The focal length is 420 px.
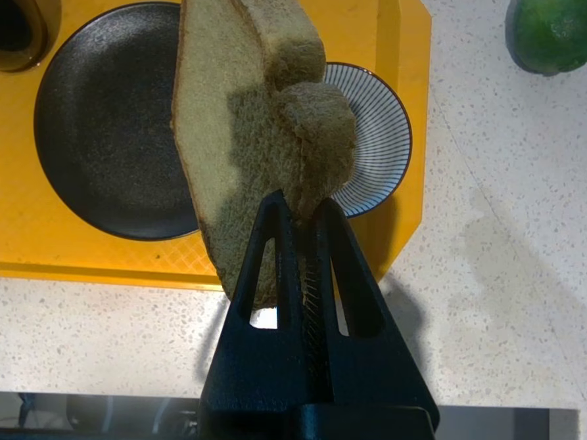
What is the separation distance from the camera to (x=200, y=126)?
17.9 cm

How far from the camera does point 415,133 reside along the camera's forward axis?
1.164 feet

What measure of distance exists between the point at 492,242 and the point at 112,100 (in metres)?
0.353

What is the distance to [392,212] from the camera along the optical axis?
35.5cm

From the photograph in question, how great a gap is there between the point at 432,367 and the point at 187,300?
22.2 cm

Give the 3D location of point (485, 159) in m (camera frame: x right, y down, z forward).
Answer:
(0.167, -0.053, 0.388)

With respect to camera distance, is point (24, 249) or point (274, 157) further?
point (24, 249)

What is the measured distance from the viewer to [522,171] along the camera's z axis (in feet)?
1.279

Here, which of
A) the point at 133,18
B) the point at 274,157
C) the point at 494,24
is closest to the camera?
the point at 274,157

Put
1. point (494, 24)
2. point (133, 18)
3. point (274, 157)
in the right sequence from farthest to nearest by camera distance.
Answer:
1. point (494, 24)
2. point (133, 18)
3. point (274, 157)

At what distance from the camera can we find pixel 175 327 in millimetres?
365

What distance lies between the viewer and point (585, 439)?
0.383 m

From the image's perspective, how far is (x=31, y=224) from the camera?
0.360 m

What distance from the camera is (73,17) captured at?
14.51 inches

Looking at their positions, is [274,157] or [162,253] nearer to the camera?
[274,157]

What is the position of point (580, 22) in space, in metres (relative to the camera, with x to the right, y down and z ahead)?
(0.214, -0.149, 0.340)

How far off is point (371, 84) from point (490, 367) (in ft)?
0.856

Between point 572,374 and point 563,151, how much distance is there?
0.636ft

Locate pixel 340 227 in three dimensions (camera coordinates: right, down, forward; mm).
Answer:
(12, 2, 113)

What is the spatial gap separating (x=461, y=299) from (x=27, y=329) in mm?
384

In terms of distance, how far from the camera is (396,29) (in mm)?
363

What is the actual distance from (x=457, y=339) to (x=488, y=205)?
12.0cm
